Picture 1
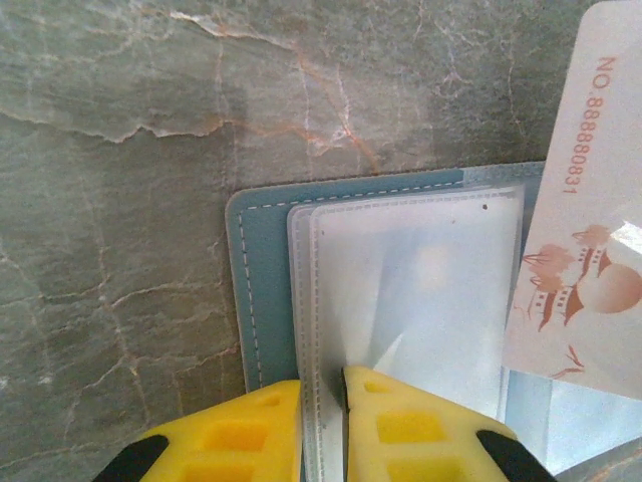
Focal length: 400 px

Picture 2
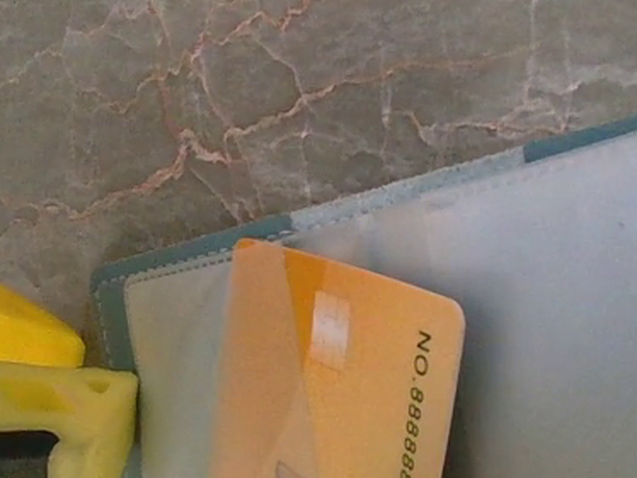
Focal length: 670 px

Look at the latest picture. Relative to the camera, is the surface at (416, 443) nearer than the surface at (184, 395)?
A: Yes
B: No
A
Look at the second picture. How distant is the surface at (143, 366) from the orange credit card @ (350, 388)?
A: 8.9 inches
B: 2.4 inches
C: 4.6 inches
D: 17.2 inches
B
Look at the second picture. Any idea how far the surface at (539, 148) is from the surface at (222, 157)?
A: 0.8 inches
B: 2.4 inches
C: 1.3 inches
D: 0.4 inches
B
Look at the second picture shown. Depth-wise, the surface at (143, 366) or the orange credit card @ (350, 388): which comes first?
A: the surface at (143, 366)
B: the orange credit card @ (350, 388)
B
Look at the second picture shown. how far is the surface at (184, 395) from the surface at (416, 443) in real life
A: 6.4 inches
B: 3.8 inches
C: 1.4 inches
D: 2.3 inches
D
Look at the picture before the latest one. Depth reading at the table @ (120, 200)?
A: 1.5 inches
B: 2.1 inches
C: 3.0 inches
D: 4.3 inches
C
